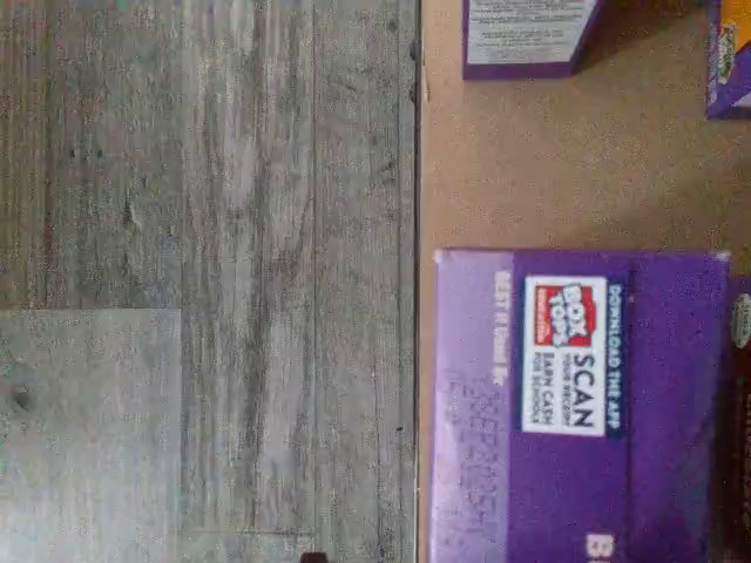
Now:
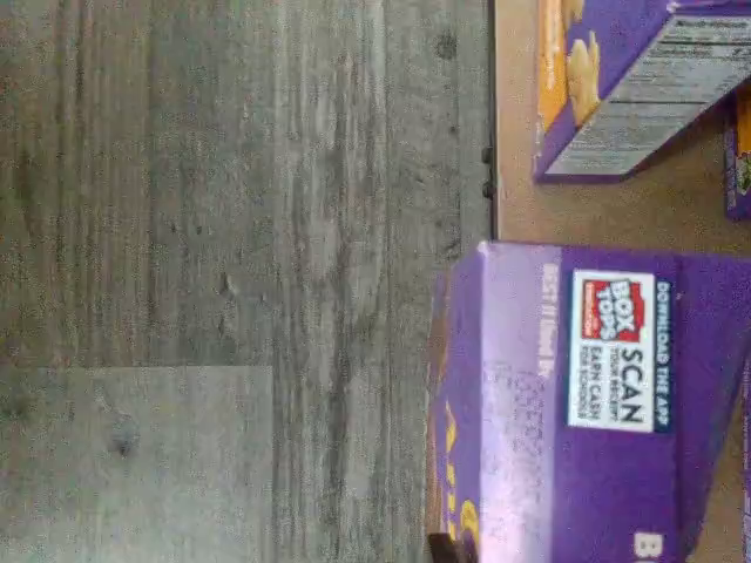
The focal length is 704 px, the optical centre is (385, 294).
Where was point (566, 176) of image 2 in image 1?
[496, 67]
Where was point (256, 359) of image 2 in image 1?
[163, 301]
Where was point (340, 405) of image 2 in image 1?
[258, 353]
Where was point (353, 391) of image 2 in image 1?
[273, 337]
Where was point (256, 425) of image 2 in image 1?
[164, 375]
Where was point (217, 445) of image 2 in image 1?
[121, 397]
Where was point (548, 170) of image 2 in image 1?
[470, 58]
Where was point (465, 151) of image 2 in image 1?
[403, 52]
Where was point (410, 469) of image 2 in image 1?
[337, 428]
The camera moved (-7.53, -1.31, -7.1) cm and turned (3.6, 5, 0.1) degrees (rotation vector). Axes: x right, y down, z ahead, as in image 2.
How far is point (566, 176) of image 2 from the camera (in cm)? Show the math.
Match in image 1: (496, 67)
Lens distortion: small
Corrected for the turn = (496, 67) rotated by (-3.6, -5, -0.1) degrees = (432, 117)
Shift in x = 432 - 566 = -134 px
Pixels from centre = 432 - 385 = 47 px
Depth = (focal length * move right - pixels from centre * move ahead) / shift = (704 * (-7.53) - 47 * (-7.1)) / (-134) = (-5301.12 - (-333.7)) / (-134) = -4967.42 / (-134) = 37.1 cm
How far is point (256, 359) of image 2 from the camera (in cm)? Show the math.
Match in image 1: (163, 301)
Lens distortion: small
Corrected for the turn = (163, 301) rotated by (-3.6, -5, -0.1) degrees = (93, 347)
Shift in x = 93 - 256 = -163 px
Pixels from centre = 93 - 385 = -292 px
Depth = (focal length * move right - pixels from centre * move ahead) / shift = (704 * (-7.53) - (-292) * (-7.1)) / (-163) = (-5301.12 - 2073.2) / (-163) = -7374.32 / (-163) = 45.2 cm
